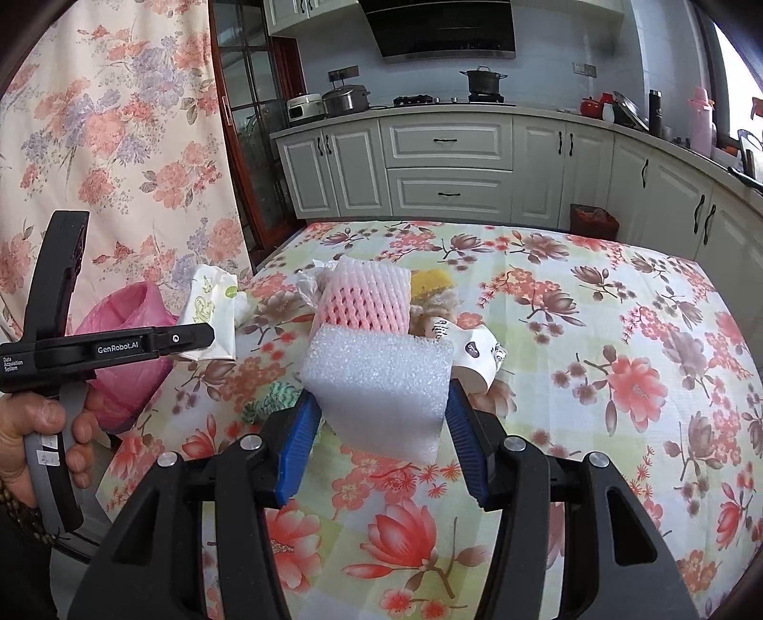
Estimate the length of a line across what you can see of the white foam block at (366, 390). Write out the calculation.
Real size: about 5.1 cm
Edge pixels: (301, 378), (445, 405)
Apparent size = sqrt((445 - 301)^2 + (405 - 378)^2) = 147 px
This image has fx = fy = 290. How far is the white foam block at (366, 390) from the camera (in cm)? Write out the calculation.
Distance = focal length * real size / apparent size = 290 * 5.1 / 147 = 10.1 cm
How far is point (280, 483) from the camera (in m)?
0.062
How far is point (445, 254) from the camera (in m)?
0.407
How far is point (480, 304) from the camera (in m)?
0.317
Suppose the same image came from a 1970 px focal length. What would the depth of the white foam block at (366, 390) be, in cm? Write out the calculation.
Distance = focal length * real size / apparent size = 1970 * 5.1 / 147 = 68.3 cm
